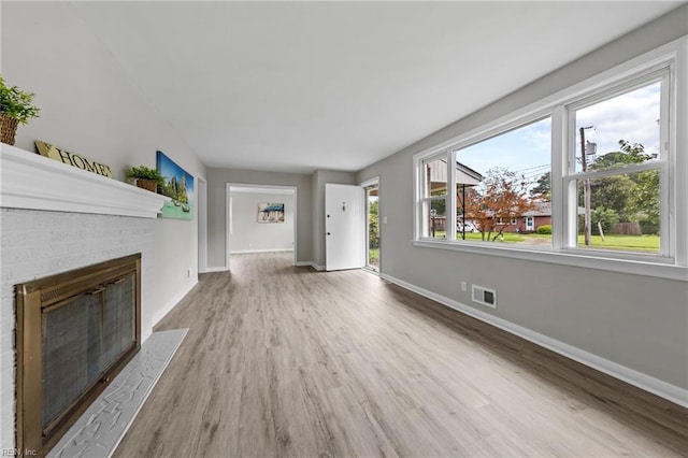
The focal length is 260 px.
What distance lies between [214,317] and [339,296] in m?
1.61

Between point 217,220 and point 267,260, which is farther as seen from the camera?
point 267,260

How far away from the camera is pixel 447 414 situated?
1.42 metres

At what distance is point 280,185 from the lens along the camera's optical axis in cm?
604

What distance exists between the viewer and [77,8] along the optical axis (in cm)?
149

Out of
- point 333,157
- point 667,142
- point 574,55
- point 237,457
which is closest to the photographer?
point 237,457

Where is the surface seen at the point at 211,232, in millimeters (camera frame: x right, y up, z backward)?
(-2875, -81, -5562)

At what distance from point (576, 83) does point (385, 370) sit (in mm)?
2591

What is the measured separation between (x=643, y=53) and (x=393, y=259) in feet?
11.4

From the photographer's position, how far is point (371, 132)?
137 inches

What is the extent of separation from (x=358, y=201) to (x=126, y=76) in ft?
14.2

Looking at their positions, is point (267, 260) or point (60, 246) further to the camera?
point (267, 260)

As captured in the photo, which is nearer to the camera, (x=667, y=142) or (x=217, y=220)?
(x=667, y=142)

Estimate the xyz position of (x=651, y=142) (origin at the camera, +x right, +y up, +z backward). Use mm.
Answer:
(1981, 557, -1652)

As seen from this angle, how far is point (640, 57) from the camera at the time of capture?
1635 mm

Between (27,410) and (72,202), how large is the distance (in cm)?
91

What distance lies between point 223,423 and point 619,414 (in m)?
2.16

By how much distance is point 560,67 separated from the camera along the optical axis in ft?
6.71

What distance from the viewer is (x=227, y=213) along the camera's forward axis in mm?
5605

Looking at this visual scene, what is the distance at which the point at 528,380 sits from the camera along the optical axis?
1.73 m

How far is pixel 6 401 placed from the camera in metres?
0.97

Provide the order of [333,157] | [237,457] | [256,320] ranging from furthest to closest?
[333,157] → [256,320] → [237,457]

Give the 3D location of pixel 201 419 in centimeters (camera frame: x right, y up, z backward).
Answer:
(-76, -102, -138)
